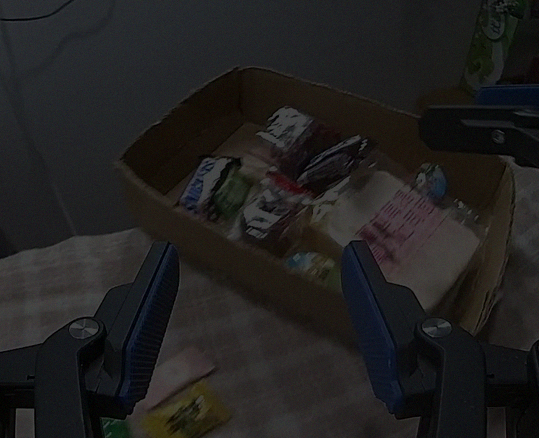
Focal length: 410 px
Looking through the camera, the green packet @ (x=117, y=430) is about 20.3 cm away.
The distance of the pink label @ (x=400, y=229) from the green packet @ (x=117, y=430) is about 21.5 cm.
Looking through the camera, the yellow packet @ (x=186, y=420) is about 20.8 cm away.
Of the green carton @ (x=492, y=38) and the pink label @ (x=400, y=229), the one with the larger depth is the green carton.
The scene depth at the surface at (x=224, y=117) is 36.8 cm.
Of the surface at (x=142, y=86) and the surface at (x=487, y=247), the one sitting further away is the surface at (x=142, y=86).
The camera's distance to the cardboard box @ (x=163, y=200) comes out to 24.3 cm.
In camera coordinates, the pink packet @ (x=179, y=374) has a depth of 23.0 cm.
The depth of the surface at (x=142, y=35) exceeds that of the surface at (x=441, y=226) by 30.5 cm.
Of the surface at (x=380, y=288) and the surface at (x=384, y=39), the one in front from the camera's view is the surface at (x=380, y=288).
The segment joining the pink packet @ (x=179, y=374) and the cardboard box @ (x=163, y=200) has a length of 10.8 cm.
